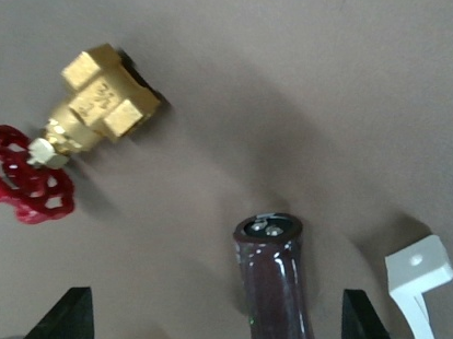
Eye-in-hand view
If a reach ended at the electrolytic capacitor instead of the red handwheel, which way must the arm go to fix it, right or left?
Left

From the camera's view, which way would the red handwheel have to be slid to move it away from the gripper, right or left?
Left

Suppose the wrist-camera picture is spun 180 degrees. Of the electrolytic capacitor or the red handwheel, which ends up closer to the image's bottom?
The red handwheel

